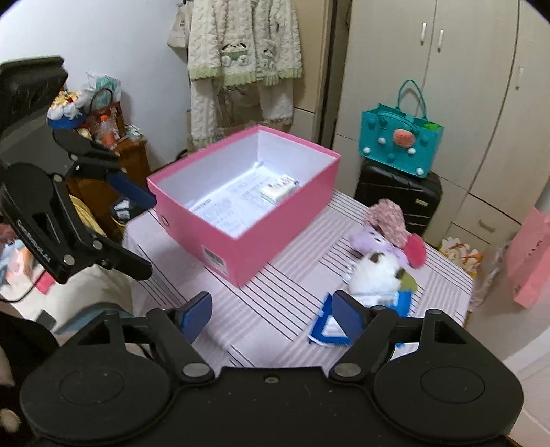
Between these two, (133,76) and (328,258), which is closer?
(328,258)

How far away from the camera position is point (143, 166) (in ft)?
3.64

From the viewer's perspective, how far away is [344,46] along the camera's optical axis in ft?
2.86

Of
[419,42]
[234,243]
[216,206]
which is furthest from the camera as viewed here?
[419,42]

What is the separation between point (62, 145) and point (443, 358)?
26.9cm

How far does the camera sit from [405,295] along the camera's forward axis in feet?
0.89

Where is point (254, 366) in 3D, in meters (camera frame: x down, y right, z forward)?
(0.155, -0.020, 0.283)

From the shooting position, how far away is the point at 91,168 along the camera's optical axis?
0.18 m

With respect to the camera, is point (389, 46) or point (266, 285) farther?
point (389, 46)

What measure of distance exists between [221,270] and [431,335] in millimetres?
311

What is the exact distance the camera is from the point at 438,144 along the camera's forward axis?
2.674 ft

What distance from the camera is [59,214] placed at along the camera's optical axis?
121 mm

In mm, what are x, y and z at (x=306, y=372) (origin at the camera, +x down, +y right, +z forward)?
(35, 9, 60)

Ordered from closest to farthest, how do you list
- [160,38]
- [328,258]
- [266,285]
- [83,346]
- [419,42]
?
1. [83,346]
2. [266,285]
3. [328,258]
4. [419,42]
5. [160,38]

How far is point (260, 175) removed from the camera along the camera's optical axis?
556 mm

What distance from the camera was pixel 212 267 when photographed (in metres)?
0.37

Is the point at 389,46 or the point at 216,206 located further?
the point at 389,46

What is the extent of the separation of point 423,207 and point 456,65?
0.60 m

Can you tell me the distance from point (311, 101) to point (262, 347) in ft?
4.11

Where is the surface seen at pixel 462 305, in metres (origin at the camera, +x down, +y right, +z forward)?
(0.117, 0.333, 0.345)

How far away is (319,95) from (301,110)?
14.2cm

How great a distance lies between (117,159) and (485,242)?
1388 millimetres

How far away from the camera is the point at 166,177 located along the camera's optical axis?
15.29 inches
